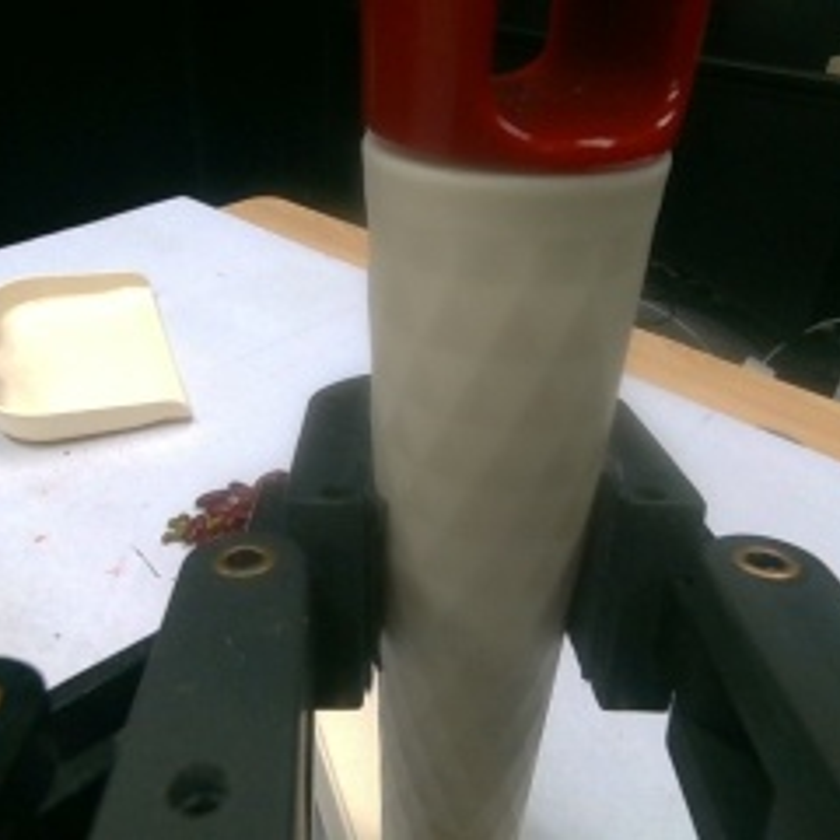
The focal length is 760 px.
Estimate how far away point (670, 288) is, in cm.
198.2
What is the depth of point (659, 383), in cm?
49.3
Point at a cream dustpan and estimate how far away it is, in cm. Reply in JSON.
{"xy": [68, 358], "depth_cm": 45.7}
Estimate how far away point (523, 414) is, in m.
0.068
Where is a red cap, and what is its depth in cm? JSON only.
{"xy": [582, 113], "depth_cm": 5.8}
